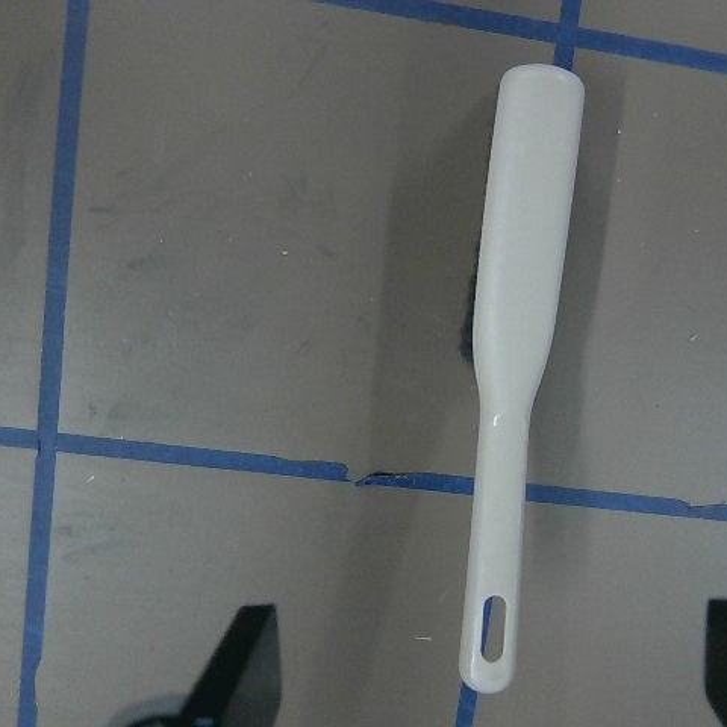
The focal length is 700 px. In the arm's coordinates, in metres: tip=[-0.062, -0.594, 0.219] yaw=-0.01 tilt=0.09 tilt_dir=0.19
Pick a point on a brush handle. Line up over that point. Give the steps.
Brush handle: pixel (542, 97)
Where the gripper would land: (426, 442)
Offset right in the picture ≈ 0.050 m
Offset up in the picture ≈ 0.163 m
Picture right, in the arm's axes = (cos(yaw), sin(yaw)) = (cos(-0.01), sin(-0.01)) = (1.000, -0.010)
Picture up, in the arm's axes = (-sin(yaw), cos(yaw)) = (0.010, 1.000)
Move = offset right * picture right + offset up * picture up = 0.050 * (1.000, -0.010) + 0.163 * (0.010, 1.000) = (0.052, 0.163) m
Goal = tip + move = (-0.062, -0.594) + (0.052, 0.163) = (-0.010, -0.431) m
Distance to move = sqrt(0.052^2 + 0.163^2) = 0.171 m
Lined up already (within 0.02 m)? 0.171 >= 0.02, so no
